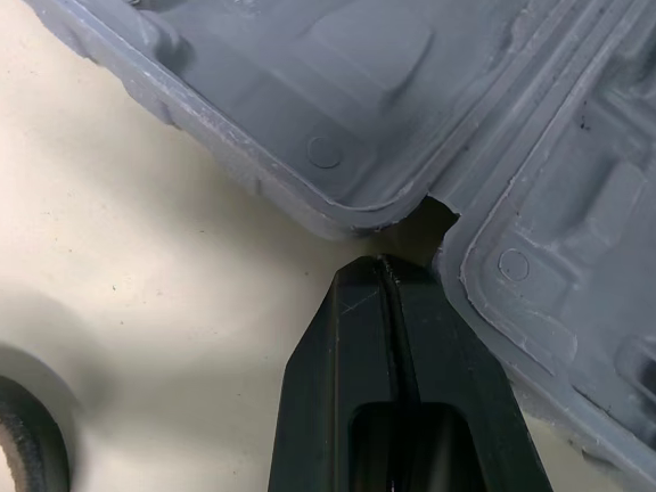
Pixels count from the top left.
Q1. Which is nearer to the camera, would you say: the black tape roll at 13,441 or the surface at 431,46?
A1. The black tape roll at 13,441, I think.

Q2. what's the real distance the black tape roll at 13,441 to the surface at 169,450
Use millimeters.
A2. That's roughly 26 millimeters.

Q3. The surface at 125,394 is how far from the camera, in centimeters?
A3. Looks like 8.5 centimeters.

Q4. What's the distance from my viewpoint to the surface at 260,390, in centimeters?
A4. Its depth is about 8.9 centimeters.

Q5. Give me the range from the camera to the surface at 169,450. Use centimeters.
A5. The surface at 169,450 sits about 8.4 centimeters away.

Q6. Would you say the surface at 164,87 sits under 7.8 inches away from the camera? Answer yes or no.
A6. Yes.

